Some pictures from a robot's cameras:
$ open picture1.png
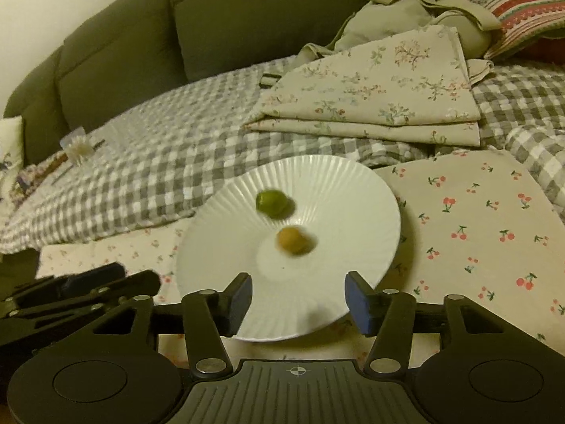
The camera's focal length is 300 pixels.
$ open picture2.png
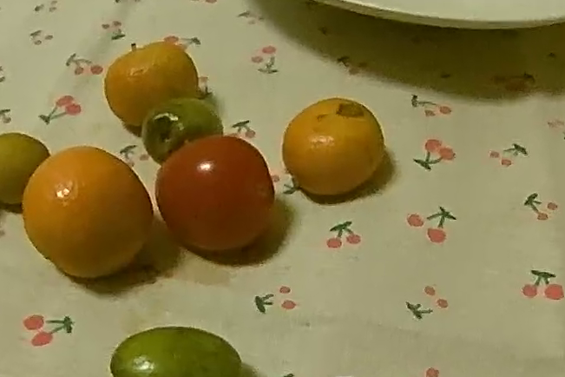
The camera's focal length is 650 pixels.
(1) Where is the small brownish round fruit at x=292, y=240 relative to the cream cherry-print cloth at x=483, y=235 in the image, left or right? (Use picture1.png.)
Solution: left
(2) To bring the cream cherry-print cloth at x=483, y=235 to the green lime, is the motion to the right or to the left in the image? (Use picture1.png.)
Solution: left
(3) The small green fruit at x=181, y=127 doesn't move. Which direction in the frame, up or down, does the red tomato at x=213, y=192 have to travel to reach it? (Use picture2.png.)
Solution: up
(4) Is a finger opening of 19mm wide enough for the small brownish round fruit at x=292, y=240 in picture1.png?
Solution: no
